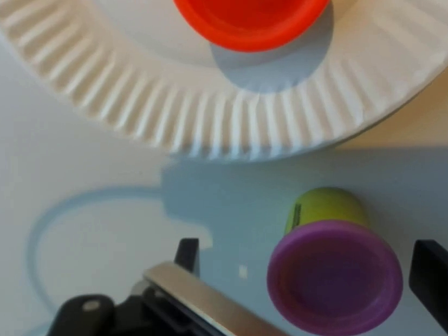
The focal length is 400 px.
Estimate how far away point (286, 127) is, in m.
0.171
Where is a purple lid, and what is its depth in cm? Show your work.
Position in the image: (334, 278)
Edge pixels: (267, 278), (402, 278)
Size in pixels = 402 - 267 = 135 px
Real size ≈ 5.1 cm
Depth = focal length · real size / size in pixels = 400 · 5.1 / 135 = 15.1 cm
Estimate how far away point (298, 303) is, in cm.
16.4
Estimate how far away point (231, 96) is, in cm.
17.7
